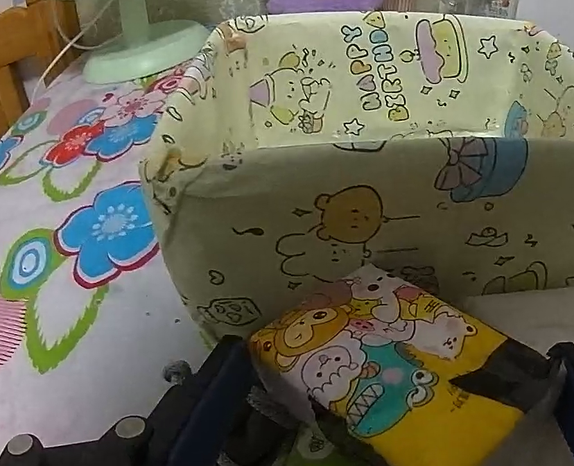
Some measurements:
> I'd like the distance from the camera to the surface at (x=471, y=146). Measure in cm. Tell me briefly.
The surface at (x=471, y=146) sits about 10.7cm away.
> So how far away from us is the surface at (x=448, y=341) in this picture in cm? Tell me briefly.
9.2cm from the camera.
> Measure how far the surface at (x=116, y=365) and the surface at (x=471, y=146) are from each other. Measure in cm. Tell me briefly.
Estimated: 17.5cm.
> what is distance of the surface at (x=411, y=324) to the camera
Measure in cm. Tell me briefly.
10.1cm.
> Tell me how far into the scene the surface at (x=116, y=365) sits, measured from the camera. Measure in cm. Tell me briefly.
18.4cm.
